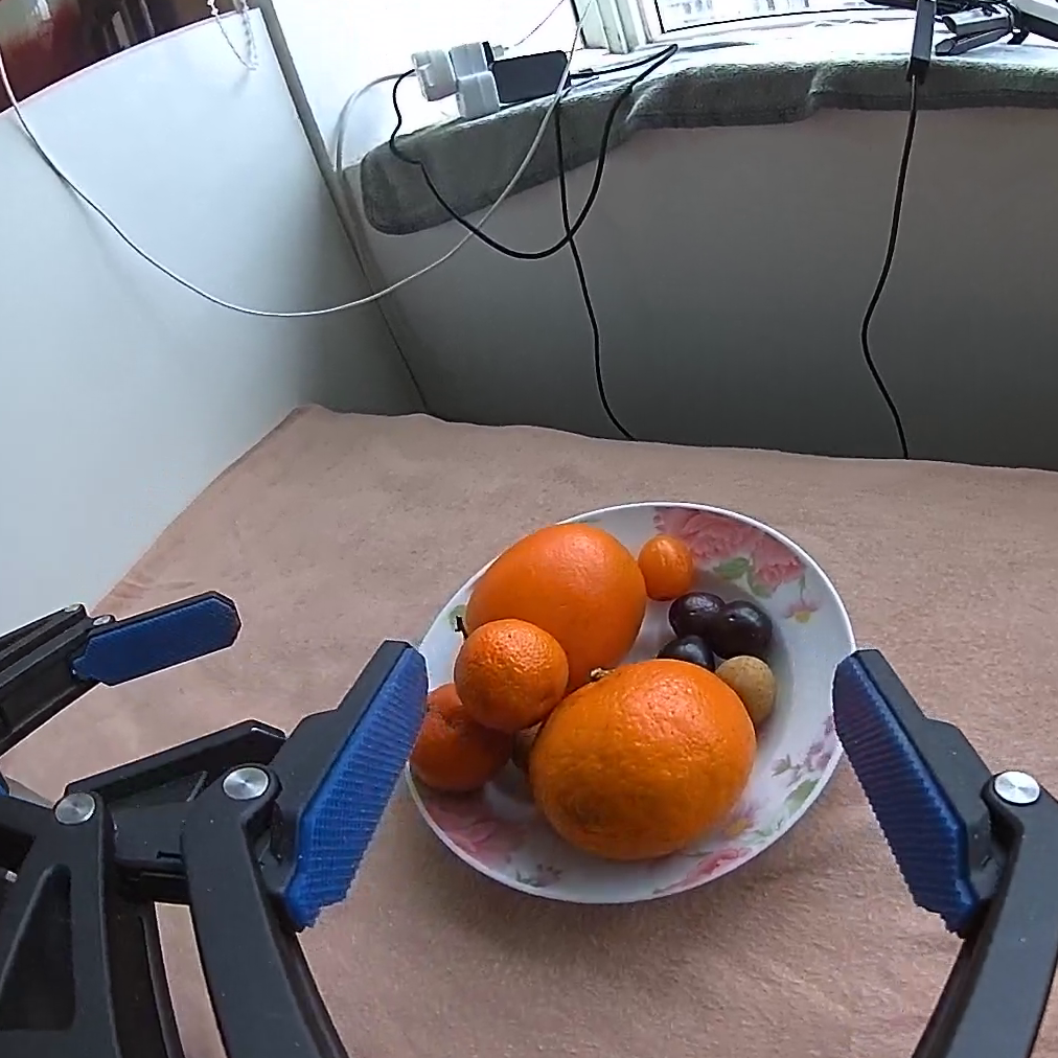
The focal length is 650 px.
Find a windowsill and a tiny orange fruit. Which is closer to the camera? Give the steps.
Windowsill: at (728, 77), depth ≈ 34.4 cm
Tiny orange fruit: at (513, 667), depth ≈ 18.9 cm
Depths: 18.9 < 34.4
Closer to the camera: tiny orange fruit
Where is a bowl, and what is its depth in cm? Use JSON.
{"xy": [496, 828], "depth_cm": 20.1}
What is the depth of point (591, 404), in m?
0.571
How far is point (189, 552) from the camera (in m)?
0.424
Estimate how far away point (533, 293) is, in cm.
51.7
